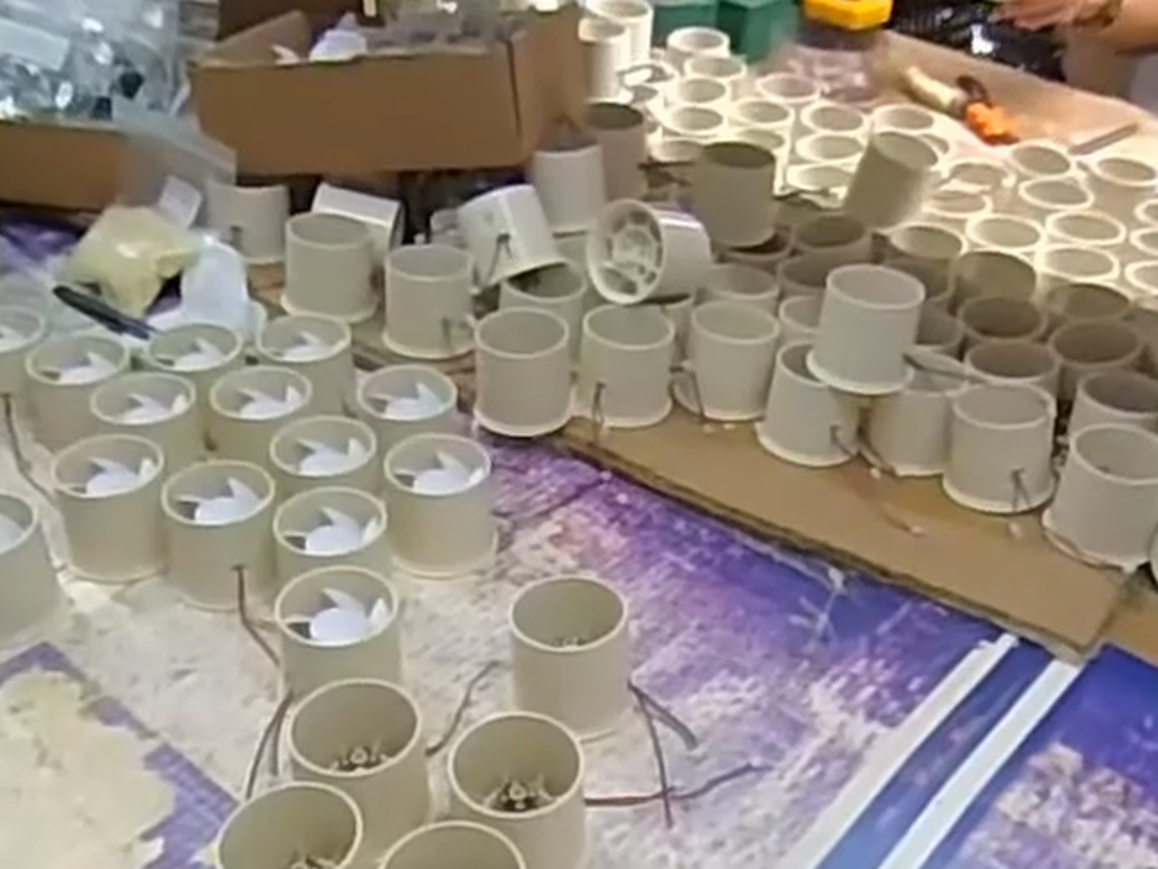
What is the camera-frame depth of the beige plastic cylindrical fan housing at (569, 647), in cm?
55.3
